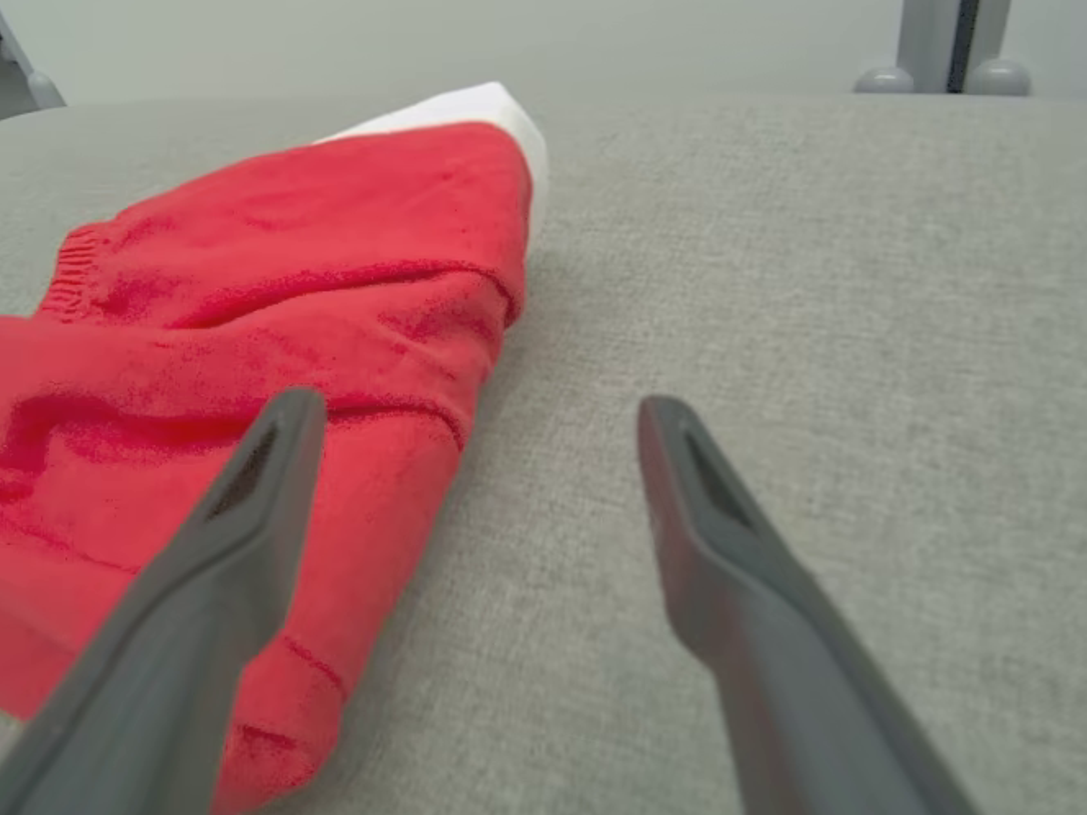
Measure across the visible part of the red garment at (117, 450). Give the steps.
True size ≈ 14.1 cm
Edge pixels: (0, 705), (252, 159)
Size in pixels = sqrt((252 - 0)^2 + (705 - 159)^2) = 601 px
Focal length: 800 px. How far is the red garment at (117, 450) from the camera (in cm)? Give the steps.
Depth = focal length * true size / size in pixels = 800 * 14.1 / 601 = 18.8 cm
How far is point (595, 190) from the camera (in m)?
0.28
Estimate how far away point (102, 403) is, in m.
0.17
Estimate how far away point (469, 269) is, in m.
0.18
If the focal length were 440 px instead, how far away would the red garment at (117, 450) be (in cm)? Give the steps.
Depth = focal length * true size / size in pixels = 440 * 14.1 / 601 = 10.3 cm
